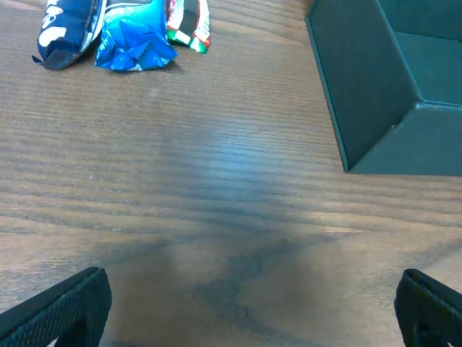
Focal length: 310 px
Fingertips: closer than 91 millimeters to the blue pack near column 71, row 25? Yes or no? no
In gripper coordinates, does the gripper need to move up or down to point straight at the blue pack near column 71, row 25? up
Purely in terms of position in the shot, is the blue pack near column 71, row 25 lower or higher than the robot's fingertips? higher
